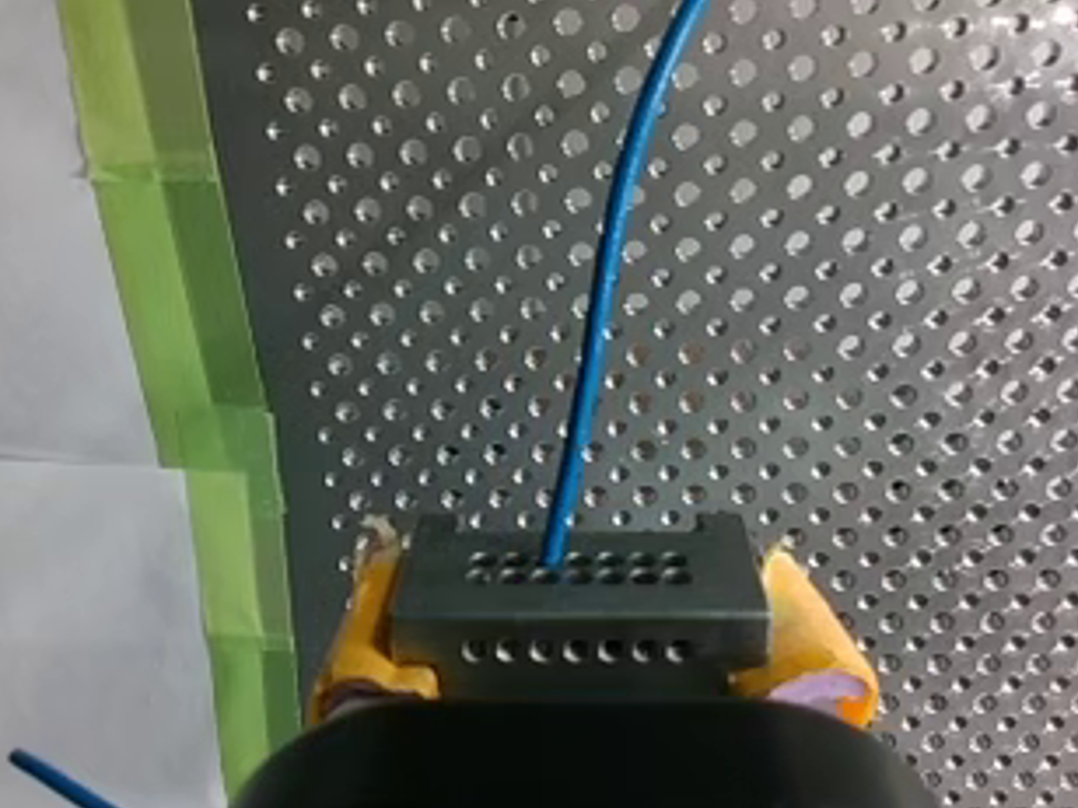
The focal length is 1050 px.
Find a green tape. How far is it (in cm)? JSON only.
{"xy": [131, 36], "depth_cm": 38.1}
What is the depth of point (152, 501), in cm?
45.5
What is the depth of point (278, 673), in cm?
48.1
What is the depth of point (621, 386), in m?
0.41
